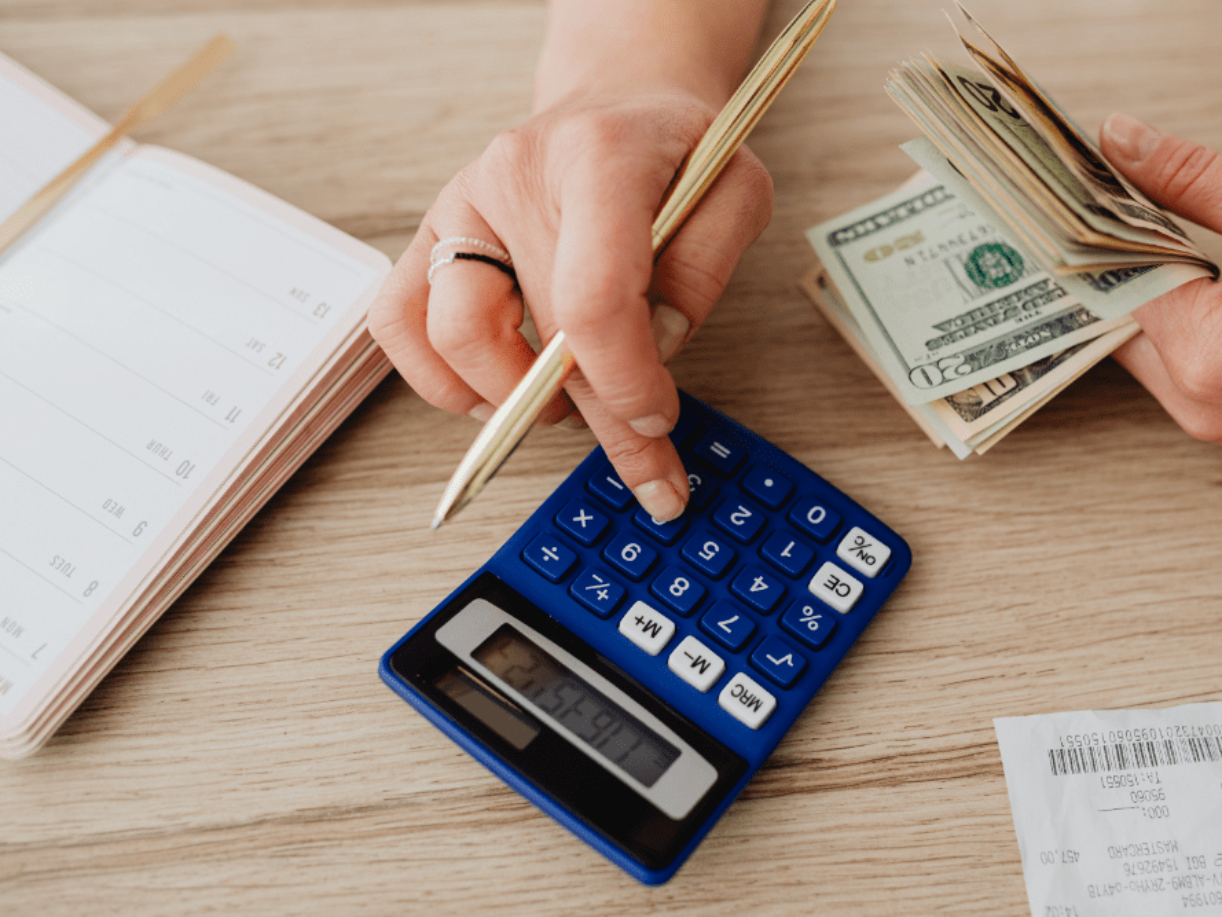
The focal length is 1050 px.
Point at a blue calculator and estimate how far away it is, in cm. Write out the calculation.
Location: (652, 638)
Edge pixels: (473, 754), (855, 505)
Size in pixels = √((855 - 473)² + (754 - 505)²) = 456 px
Physical size ≈ 11.2 cm
Distance from the camera = focal length · physical size / size in pixels = 1050 · 11.2 / 456 = 25.8 cm
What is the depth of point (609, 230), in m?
0.233
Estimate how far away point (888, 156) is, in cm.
35.3
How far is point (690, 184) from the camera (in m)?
0.251
